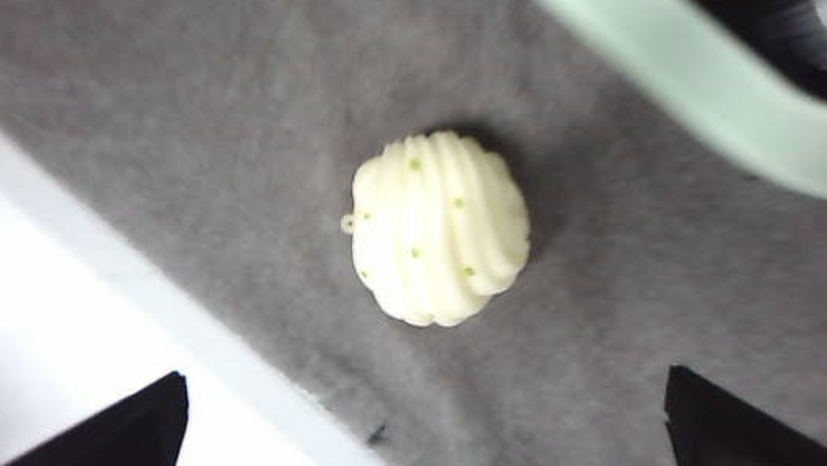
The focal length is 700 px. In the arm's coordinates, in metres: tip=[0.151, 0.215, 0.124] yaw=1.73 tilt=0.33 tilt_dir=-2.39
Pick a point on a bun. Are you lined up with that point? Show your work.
Bun: pixel (441, 228)
Spot straight below the gripper: (479, 301)
Error right in the image ≈ -0.012 m
Error up in the image ≈ 0.021 m
Image right, in the arm's axes = (cos(yaw), sin(yaw)) = (cos(1.73), sin(1.73)) = (-0.159, 0.987)
Image up, in the arm's axes = (-sin(yaw), cos(yaw)) = (-0.987, -0.159)
Move = error right · image right + error up · image up = -0.012 · (-0.159, 0.987) + 0.021 · (-0.987, -0.159) = (-0.019, -0.015) m
Target = tip + move = (0.151, 0.215) + (-0.019, -0.015) = (0.132, 0.200) m
Distance to move = √((-0.019)² + (-0.015)²) = 0.024 m
Lined up (within 0.02 m)? 0.024 ≥ 0.02, so no
